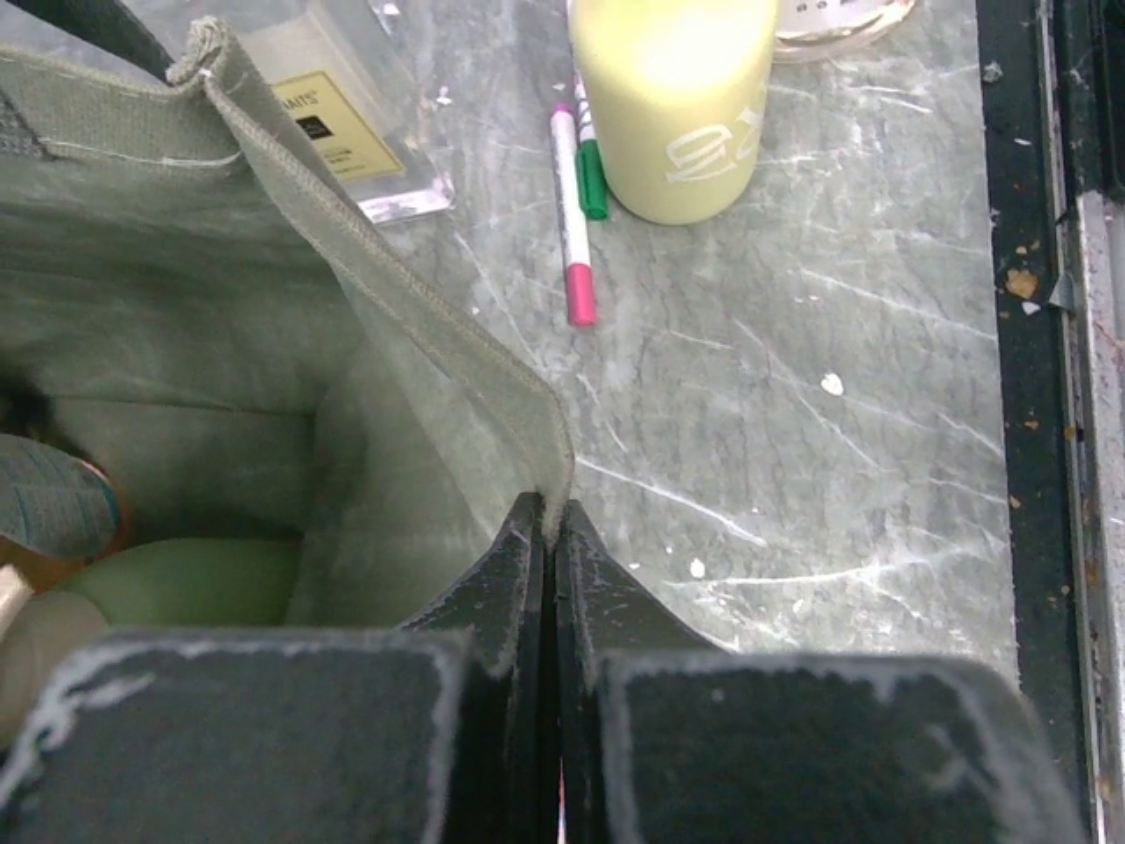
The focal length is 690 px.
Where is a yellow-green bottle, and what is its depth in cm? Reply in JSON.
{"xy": [674, 71], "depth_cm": 24.1}
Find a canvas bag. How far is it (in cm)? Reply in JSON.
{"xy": [130, 320], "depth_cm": 31.0}
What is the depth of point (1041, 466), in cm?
31.4
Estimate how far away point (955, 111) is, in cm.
33.4
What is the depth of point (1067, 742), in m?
0.292
